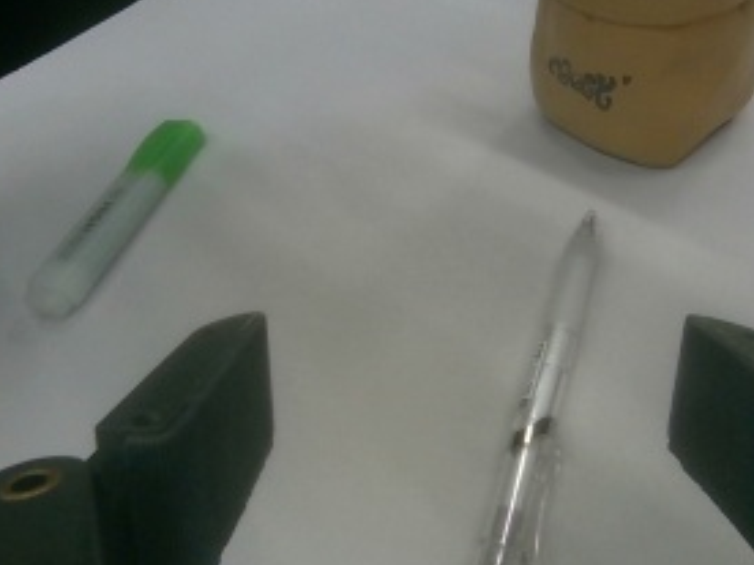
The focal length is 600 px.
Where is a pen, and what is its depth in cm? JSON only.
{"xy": [61, 285], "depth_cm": 24.9}
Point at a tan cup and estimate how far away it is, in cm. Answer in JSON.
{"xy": [646, 45], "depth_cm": 19.0}
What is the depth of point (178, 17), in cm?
41.5
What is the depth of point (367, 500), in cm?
17.4
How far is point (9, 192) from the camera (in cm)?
32.5
